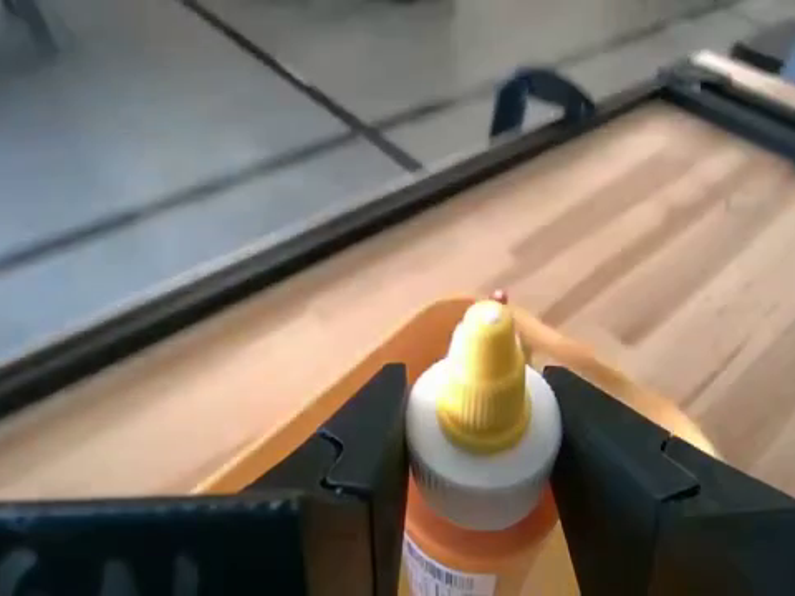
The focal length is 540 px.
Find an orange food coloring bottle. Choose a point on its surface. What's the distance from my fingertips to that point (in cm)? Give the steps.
Where the fingertips would meet: pixel (488, 395), depth ≈ 11.0 cm
Orange food coloring bottle: pixel (477, 434), depth ≈ 8.2 cm
Ahead = object depth - fingertip depth = 8.2 - 11.0 = -2.8 cm
Right of the fingertips ≈ -0.4 cm
Down from the fingertips ≈ 0.1 cm
Total distance = √(ahead² + right² + down²) = √((-2.8)² + (-0.4)² + 0.1²) = 2.8 cm
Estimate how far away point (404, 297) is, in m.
0.360
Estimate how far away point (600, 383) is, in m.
0.231
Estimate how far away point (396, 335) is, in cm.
23.6
